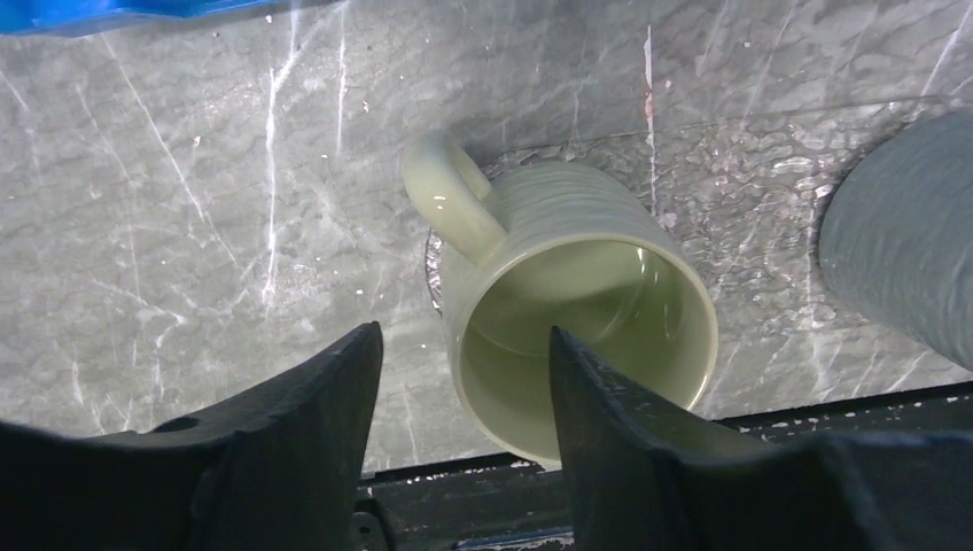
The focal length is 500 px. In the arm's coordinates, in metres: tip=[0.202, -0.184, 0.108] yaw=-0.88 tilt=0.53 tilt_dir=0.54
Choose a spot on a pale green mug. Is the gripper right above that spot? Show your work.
Pale green mug: at (562, 258)
Spot straight below the gripper: (463, 324)
Error right in the image ≈ 0.052 m
Error up in the image ≈ -0.009 m, after correcting for the viewing angle (in raw pixels, the point is above the landing spot)
Image right, in the arm's axes = (cos(yaw), sin(yaw)) = (cos(-0.88), sin(-0.88)) = (0.637, -0.771)
Image up, in the arm's axes = (-sin(yaw), cos(yaw)) = (0.771, 0.637)
Move = error right * image right + error up * image up = 0.052 * (0.637, -0.771) + (-0.009) * (0.771, 0.637) = (0.026, -0.046) m
New position = tip + move = (0.202, -0.184) + (0.026, -0.046) = (0.228, -0.230) m
Length of the move = sqrt(0.026^2 + (-0.046)^2) = 0.053 m
Lined up (within 0.02 m)? 0.053 >= 0.02, so no
